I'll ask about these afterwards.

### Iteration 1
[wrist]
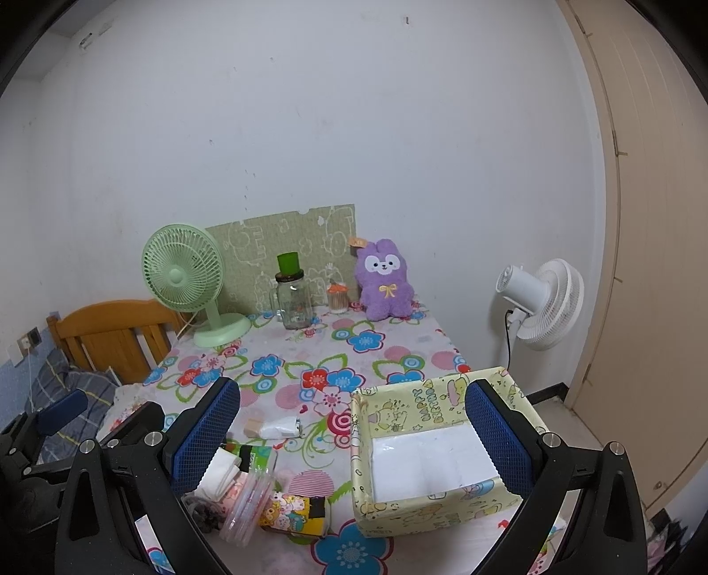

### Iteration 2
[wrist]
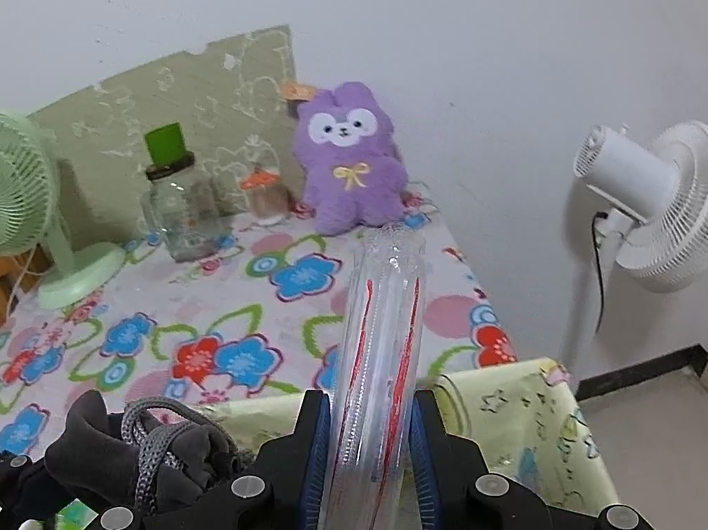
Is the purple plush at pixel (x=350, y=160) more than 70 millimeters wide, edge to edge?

yes

